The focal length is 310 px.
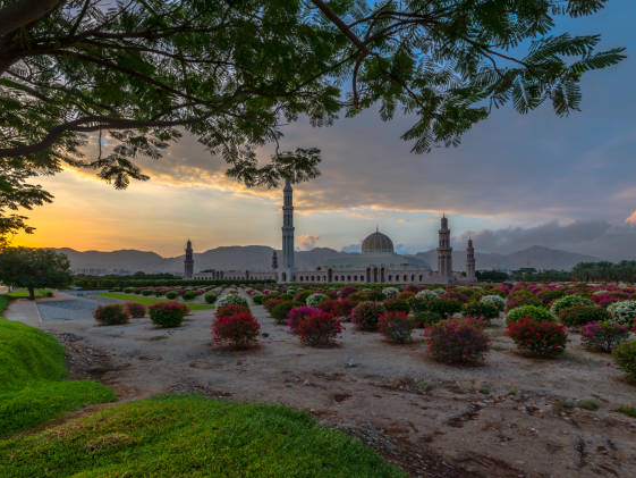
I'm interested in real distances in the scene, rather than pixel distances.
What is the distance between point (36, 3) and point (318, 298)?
60.1 feet

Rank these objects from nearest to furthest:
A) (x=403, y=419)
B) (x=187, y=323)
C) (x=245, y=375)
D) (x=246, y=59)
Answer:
(x=246, y=59), (x=403, y=419), (x=245, y=375), (x=187, y=323)

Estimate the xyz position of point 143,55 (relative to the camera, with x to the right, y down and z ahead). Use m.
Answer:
(-2.50, -2.63, 4.50)

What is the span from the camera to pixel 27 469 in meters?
2.70

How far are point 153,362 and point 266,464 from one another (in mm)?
7462

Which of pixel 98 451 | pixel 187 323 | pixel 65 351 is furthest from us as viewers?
pixel 187 323

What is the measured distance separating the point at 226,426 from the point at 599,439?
509 centimetres

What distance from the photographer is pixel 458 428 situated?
4593 millimetres

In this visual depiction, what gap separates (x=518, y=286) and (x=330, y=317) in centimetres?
2652

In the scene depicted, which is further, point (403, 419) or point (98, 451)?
point (403, 419)

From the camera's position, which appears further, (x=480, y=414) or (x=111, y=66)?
(x=480, y=414)

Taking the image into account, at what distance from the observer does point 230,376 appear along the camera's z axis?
722 cm

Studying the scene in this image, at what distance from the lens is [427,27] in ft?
11.4

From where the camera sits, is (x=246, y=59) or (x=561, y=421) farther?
(x=561, y=421)

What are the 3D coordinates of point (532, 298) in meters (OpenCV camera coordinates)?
(11.52, 3.17, 16.69)

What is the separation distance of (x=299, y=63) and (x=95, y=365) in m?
9.19

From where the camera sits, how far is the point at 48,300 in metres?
29.9

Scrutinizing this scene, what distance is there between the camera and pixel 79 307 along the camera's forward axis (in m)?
24.8

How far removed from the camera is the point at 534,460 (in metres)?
3.79

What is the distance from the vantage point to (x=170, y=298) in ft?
108

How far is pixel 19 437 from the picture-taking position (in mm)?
3362

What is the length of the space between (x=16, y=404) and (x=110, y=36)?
483 cm

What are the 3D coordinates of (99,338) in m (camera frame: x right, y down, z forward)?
(-8.41, 3.84, 12.10)
